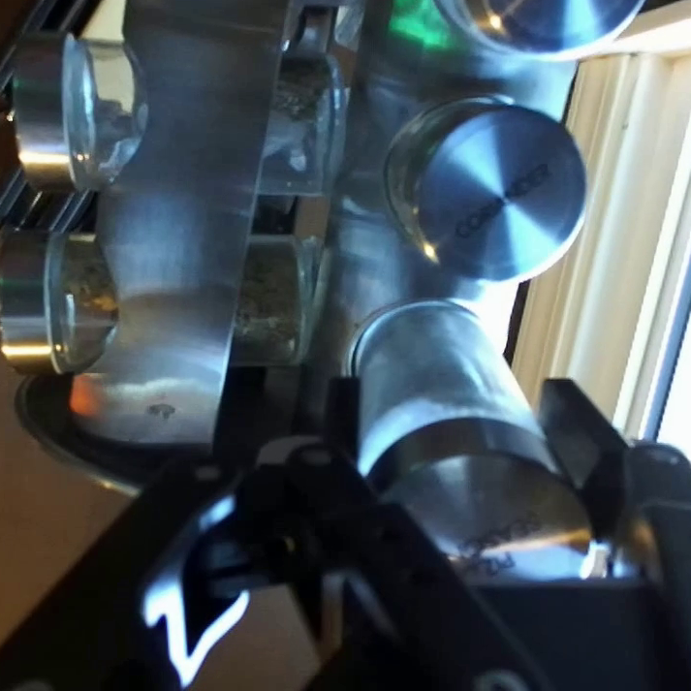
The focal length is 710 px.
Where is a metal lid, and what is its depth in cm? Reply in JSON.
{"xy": [485, 164], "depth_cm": 19.2}
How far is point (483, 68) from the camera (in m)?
0.206
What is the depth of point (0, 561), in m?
0.633
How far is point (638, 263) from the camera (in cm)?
59.5
